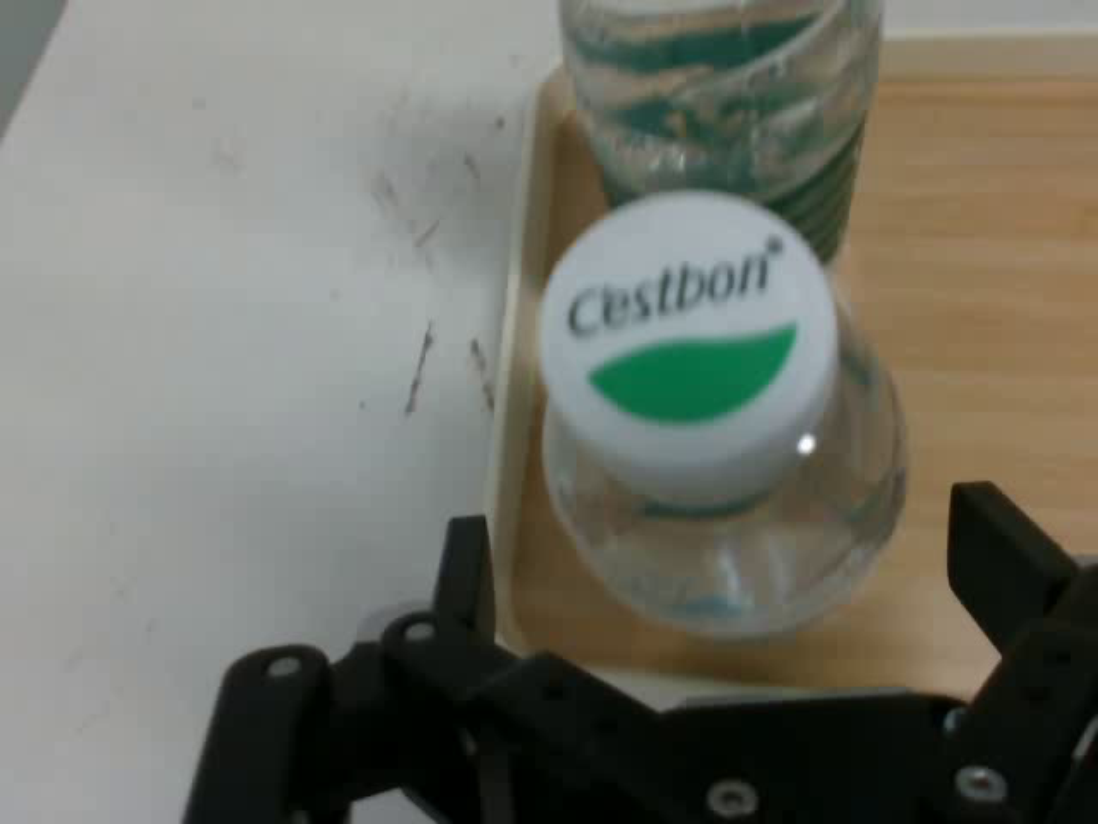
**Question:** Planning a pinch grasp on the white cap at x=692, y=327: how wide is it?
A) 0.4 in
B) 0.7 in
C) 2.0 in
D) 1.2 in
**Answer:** D)

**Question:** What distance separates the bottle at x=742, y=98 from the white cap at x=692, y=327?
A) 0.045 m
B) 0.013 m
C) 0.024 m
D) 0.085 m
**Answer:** D)

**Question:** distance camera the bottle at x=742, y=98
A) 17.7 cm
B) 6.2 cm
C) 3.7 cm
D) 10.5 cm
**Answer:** A)

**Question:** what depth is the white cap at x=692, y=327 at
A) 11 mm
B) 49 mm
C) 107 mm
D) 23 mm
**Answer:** C)

